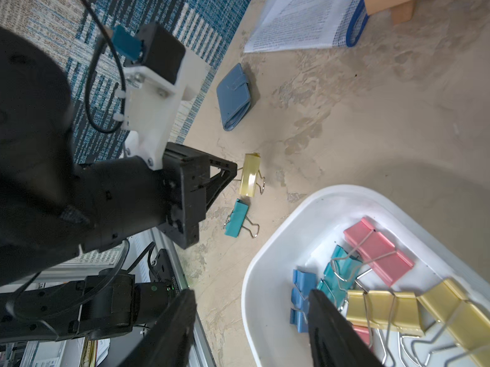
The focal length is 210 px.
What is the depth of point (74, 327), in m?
0.269
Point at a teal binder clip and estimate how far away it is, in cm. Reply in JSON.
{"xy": [236, 217], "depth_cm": 31.4}
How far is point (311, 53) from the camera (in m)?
0.304
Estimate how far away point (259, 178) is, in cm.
32.1
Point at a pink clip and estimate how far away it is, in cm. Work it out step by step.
Pixel: (394, 265)
Edge pixels: (365, 261), (388, 240)
Size in the image = √((388 - 365)² + (261 - 240)²) = 31 px
Real size ≈ 2.7 cm
Distance = focal length × real size / size in the image = 210 × 2.7 / 31 = 18.3 cm
